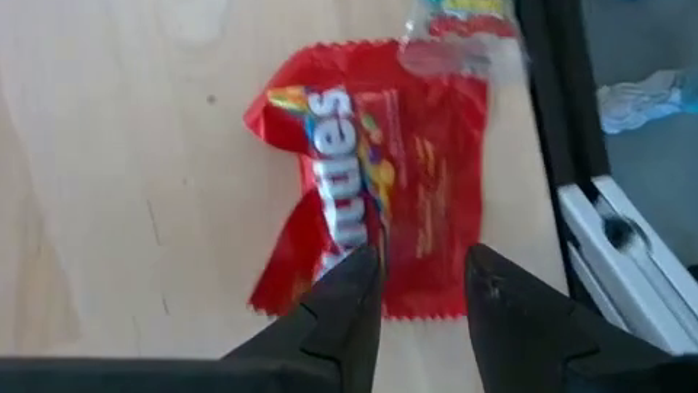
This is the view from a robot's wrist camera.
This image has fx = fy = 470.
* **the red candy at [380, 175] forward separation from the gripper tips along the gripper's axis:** 2.2 centimeters.
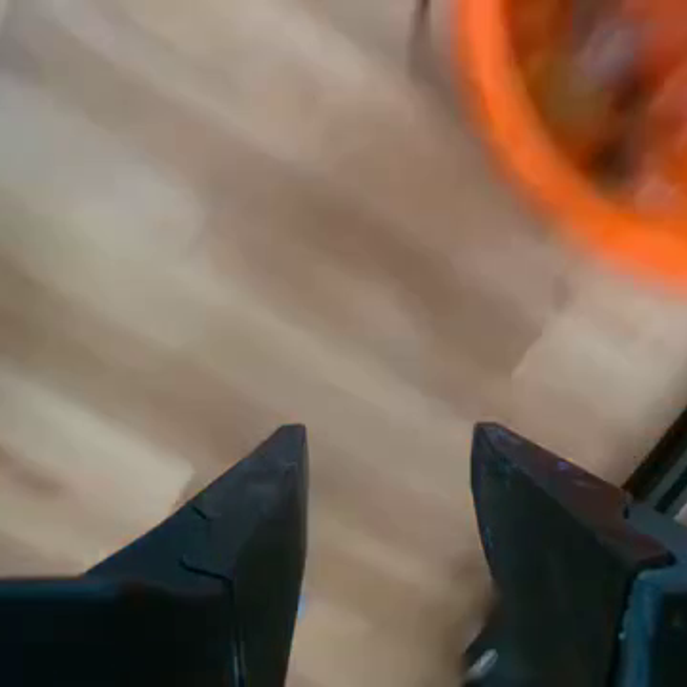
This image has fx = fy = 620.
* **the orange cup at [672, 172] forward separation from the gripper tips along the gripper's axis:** 16.7 centimeters.
